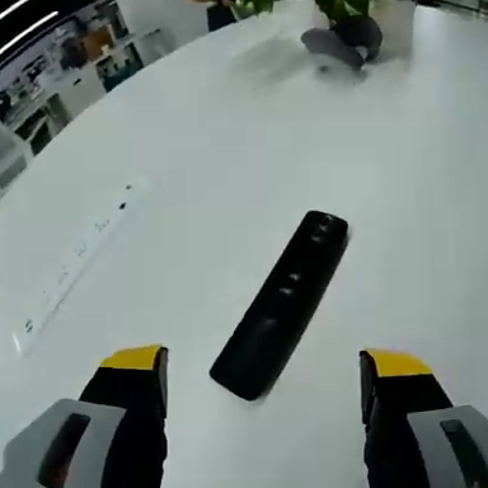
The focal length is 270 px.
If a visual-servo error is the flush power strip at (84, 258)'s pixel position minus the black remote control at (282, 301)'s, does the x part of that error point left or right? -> Left.
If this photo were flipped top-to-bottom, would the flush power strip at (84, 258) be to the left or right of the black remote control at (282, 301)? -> Left.
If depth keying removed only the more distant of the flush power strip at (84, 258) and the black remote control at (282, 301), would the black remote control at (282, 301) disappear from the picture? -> No.
